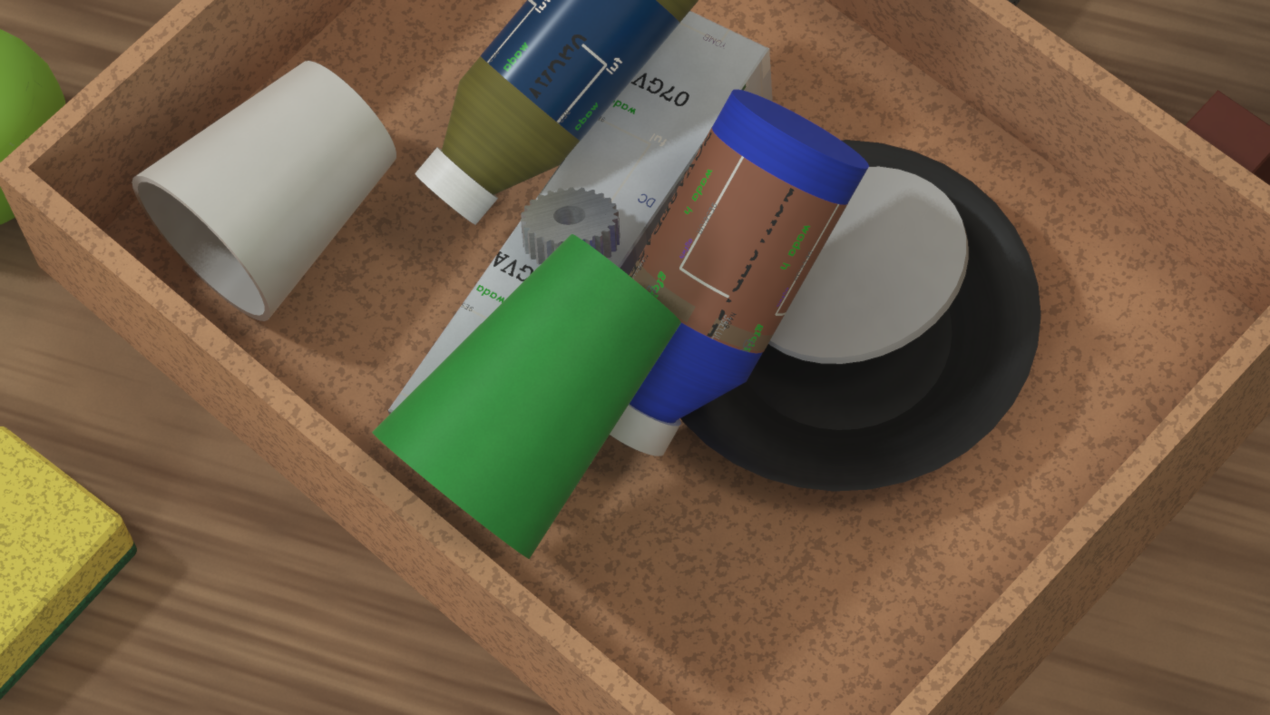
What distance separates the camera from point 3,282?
127.9 centimetres

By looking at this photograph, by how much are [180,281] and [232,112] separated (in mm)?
76

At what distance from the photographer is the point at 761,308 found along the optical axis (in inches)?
45.87

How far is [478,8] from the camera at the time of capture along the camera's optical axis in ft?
4.325

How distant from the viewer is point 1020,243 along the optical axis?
48.40 inches

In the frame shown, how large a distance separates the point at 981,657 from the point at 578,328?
0.578ft

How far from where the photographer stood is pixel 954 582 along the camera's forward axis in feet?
3.908

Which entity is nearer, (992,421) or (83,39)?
(992,421)

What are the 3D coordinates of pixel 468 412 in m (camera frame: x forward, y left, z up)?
(1.113, 0.057, -0.019)

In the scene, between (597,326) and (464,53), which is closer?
(597,326)

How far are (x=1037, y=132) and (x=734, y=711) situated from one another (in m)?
0.258

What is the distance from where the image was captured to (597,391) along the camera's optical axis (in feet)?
3.677

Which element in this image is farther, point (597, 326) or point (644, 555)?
point (644, 555)

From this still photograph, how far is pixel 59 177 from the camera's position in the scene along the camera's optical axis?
4.052 feet

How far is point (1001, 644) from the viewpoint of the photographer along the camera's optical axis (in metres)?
1.113

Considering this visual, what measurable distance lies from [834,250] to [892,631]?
5.81 inches

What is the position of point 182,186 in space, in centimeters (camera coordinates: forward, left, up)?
(120.5, 16.7, 6.3)
